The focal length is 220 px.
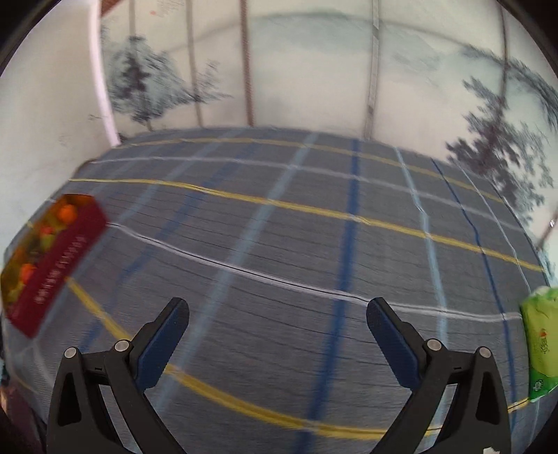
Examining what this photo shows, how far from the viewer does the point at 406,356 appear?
61 millimetres

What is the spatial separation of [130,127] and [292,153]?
1.667 metres

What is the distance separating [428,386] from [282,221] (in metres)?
0.219

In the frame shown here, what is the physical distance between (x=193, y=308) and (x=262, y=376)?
0.272ft

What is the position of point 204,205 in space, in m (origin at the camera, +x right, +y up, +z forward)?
(-0.099, 0.043, 0.275)

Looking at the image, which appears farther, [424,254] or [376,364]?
[424,254]

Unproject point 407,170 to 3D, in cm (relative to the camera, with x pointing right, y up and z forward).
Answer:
(25.5, 13.2, 35.2)

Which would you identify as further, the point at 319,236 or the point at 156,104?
the point at 156,104

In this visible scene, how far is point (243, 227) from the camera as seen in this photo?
24.2 cm

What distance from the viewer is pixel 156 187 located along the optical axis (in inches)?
12.63

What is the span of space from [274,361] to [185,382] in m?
0.071

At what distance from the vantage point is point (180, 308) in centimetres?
9.4

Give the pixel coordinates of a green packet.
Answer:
(540, 342)

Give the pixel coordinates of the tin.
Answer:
(52,265)

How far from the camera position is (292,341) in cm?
15.0

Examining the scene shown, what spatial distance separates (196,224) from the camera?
24.9cm

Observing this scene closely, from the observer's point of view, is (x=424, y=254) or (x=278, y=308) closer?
(x=278, y=308)

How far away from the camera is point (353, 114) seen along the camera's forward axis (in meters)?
0.686

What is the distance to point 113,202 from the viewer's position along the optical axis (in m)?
0.304
